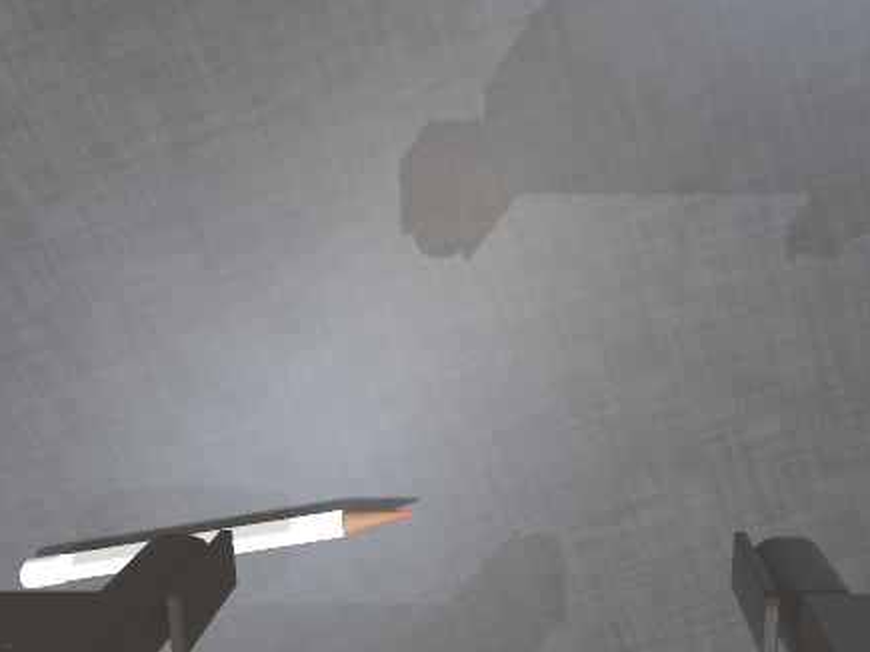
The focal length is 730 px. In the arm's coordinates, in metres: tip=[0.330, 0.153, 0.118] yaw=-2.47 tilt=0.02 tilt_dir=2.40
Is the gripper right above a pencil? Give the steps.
Pencil: at (243, 535)
Spot straight below the gripper: (507, 380)
Offset right in the picture ≈ -0.081 m
Offset up in the picture ≈ -0.048 m
Picture right, in the arm's axes = (cos(yaw), sin(yaw)) = (cos(-2.47), sin(-2.47)) = (-0.783, -0.622)
Picture up, in the arm's axes = (-sin(yaw), cos(yaw)) = (0.622, -0.783)
Move = offset right × picture right + offset up × picture up = -0.081 × (-0.783, -0.622) + (-0.048) × (0.622, -0.783) = (0.034, 0.088) m
Target = tip + move = (0.330, 0.153) + (0.034, 0.088) = (0.364, 0.241) m
Length of the move = √(0.034² + 0.088²) = 0.094 m
Lined up (within 0.02 m)? 0.094 ≥ 0.02, so no
